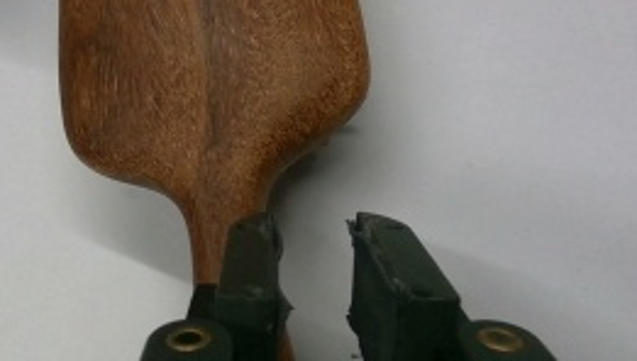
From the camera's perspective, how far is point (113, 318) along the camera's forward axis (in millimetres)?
136

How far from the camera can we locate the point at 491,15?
0.17 meters

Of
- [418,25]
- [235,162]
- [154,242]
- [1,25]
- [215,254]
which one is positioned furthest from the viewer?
[1,25]

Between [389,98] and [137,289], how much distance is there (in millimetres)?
91

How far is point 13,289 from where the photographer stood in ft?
0.47

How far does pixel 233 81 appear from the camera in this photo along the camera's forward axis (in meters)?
0.12

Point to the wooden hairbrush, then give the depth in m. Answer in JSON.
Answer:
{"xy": [211, 67], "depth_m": 0.127}

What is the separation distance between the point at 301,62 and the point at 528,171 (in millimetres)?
66

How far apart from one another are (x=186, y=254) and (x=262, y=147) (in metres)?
0.04

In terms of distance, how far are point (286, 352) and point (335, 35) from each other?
0.08 meters

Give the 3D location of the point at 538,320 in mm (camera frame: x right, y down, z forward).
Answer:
(50, 33, 125)

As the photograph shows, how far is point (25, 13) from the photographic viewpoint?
0.21m

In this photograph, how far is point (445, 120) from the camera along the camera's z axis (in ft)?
0.51

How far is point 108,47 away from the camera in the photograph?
0.13m

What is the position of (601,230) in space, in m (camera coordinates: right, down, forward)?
(0.068, 0.012, 0.135)

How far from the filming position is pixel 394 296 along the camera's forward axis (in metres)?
0.07

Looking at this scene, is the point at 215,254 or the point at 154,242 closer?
the point at 215,254

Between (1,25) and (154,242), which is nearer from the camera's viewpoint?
(154,242)
